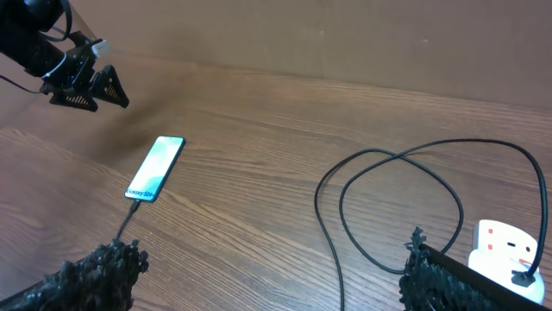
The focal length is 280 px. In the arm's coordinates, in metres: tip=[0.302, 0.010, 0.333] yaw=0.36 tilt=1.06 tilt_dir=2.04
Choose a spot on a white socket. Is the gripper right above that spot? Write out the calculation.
White socket: at (505, 246)
Going straight down, the gripper lands: below the picture
Offset right in the picture ≈ 0.244 m
Offset up in the picture ≈ 0.087 m
Picture right, in the arm's axes = (cos(yaw), sin(yaw)) = (cos(0.36), sin(0.36)) = (0.936, 0.352)
Picture up, in the arm's axes = (-sin(yaw), cos(yaw)) = (-0.352, 0.936)
Move = offset right × picture right + offset up × picture up = 0.244 × (0.936, 0.352) + 0.087 × (-0.352, 0.936) = (0.198, 0.167) m
Target = tip + move = (0.302, 0.010) + (0.198, 0.167) = (0.500, 0.177) m
Distance to move = √(0.198² + 0.167²) = 0.259 m
Lined up (within 0.02 m)? 0.259 ≥ 0.02, so no
